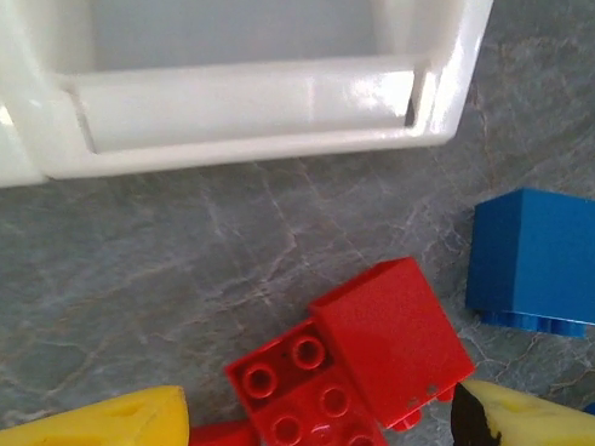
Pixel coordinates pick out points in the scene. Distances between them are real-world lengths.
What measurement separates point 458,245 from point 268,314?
73mm

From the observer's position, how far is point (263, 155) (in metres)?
0.14

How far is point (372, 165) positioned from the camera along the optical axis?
0.568 feet

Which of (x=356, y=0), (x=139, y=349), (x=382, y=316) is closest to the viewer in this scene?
(x=382, y=316)

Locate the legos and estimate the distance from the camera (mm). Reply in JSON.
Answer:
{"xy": [321, 418], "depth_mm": 140}

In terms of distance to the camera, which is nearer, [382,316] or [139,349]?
[382,316]

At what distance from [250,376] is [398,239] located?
71 millimetres

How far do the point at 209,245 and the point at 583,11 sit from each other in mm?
176

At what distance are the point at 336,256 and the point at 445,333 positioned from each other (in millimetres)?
47

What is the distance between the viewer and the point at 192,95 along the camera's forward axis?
125 millimetres

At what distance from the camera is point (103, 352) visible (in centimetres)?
15.5

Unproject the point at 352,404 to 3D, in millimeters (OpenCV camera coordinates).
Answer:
(16, 54, 142)

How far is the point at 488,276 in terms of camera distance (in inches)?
6.15

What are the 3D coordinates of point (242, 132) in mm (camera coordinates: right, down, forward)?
(-15, -25, 134)

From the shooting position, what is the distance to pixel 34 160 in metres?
0.13

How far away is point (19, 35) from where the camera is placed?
4.17 inches

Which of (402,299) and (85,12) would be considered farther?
(85,12)

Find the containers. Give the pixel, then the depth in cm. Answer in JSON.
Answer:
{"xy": [244, 104], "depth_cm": 12.9}

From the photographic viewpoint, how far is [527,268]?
14.1 centimetres
